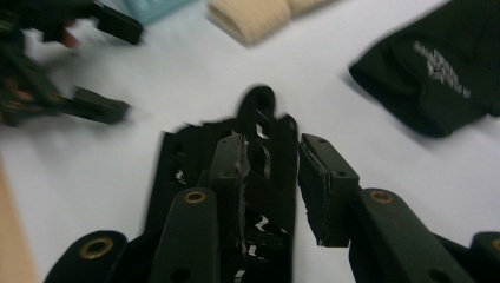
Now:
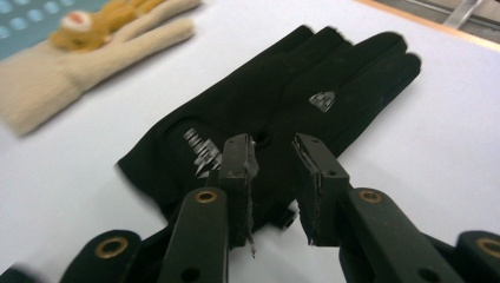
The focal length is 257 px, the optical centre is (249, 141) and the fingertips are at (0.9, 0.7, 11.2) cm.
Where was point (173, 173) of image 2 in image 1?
[406, 73]
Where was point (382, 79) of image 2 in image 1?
out of view
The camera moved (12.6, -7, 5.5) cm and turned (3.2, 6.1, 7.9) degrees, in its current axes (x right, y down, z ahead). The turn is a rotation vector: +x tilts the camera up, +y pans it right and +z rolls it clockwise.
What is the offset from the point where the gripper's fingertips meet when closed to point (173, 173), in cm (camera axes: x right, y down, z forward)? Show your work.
Match in image 1: (406, 73)
Lens distortion: small
Corrected for the turn = (406, 73) rotated by (-3.2, -6.1, -7.9) degrees = (360, 74)
Parallax in x = 360 − 173 = 187 px
Pixels from centre = 360 − 249 = 111 px
Depth = (focal length × move right − pixels from centre × move ahead) ÷ parallax = (257 × 12.6 − 111 × 5.5) ÷ 187 = (3238.2 − 610.5) ÷ 187 = 2627.7 ÷ 187 = 14.1 cm
Right of the camera = (x − centre x) × depth ÷ focal length = (173 − 249) × 14.1 ÷ 257 = -4.2 cm
Down from the camera = (y − centre y) × depth ÷ focal length = (173 − 141) × 14.1 ÷ 257 = 1.8 cm
Offset = (right, down, depth) − fingertips = (-4.2, 1.8, 14.1) − (0.9, 0.7, 11.2) = (-5.1, 1.1, 2.9) cm
Between the fingers? no
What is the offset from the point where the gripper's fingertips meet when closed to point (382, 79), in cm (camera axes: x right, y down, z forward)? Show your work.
Match in image 1: out of view, so can't triangulate
Depth ≈ 16.7 cm
Right of the camera = (x − centre x) × depth ÷ focal length = (382 − 249) × 16.7 ÷ 257 = 8.6 cm
Down from the camera = (y − centre y) × depth ÷ focal length = (79 − 141) × 16.7 ÷ 257 = -4.0 cm
Offset = (right, down, depth) − fingertips = (8.6, -4.0, 16.7) − (0.9, 0.7, 11.2) = (7.7, -4.7, 5.5) cm
Between the fingers? no
